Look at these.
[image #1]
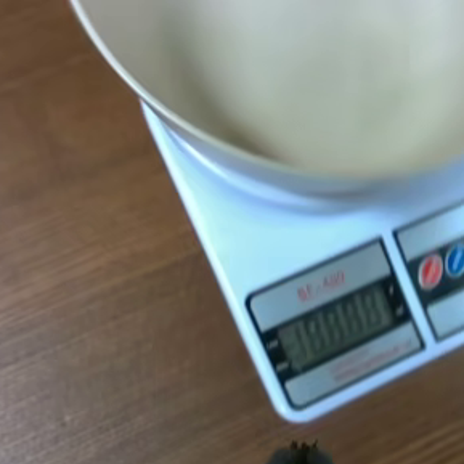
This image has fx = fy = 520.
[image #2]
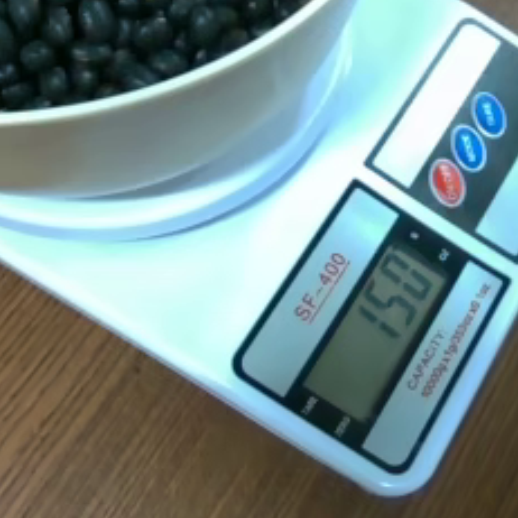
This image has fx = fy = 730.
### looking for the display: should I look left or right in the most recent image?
right

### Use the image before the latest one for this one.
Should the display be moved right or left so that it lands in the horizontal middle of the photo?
left

